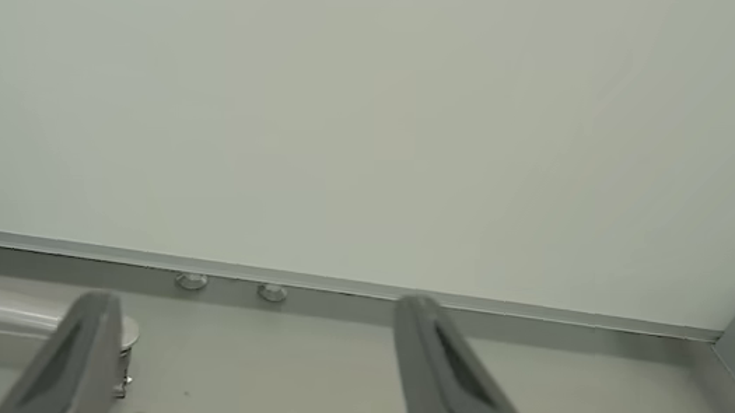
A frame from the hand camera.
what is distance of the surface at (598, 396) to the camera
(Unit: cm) 86.8
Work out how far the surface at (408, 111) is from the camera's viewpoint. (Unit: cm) 68.4
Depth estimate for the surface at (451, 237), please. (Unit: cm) 77.6
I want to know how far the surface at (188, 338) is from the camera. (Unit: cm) 75.1
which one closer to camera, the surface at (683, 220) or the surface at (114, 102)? surface at (114, 102)
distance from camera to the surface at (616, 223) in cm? 79.6
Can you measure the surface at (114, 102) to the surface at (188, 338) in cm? 27.9
